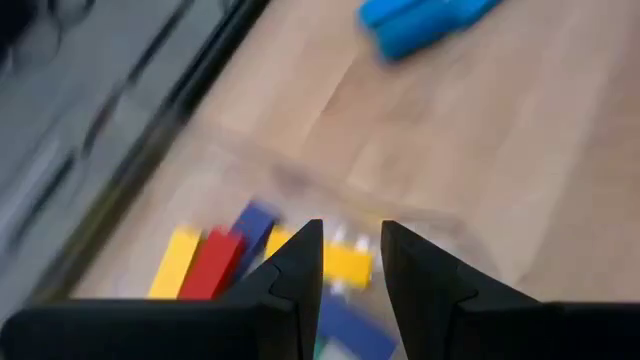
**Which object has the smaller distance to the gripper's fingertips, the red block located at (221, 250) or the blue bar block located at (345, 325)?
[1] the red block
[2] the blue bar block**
[2]

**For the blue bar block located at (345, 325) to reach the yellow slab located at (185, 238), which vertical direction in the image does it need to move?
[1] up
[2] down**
[1]

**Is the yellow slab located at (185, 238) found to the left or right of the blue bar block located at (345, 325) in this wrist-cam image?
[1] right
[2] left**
[2]

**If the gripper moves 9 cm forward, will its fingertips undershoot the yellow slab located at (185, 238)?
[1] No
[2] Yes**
[2]

